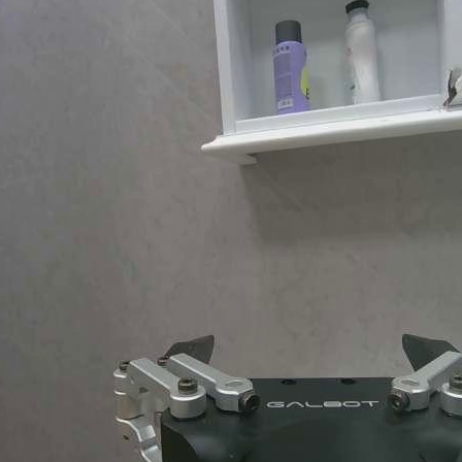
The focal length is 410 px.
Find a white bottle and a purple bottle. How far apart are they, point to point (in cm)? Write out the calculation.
White bottle: at (361, 54), depth ~ 51.6 cm
Purple bottle: at (291, 66), depth ~ 49.8 cm
Difference across the image ~ 9.3 cm
Depth difference = 51.6 - 49.8 = 1.8 cm
Straight-line distance = sqrt(difference across the image**2 + depth difference**2) = sqrt(9.3**2 + 1.8**2) = 9.5 cm
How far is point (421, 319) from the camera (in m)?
0.571
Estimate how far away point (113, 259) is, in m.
0.685
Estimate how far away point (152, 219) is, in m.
0.660
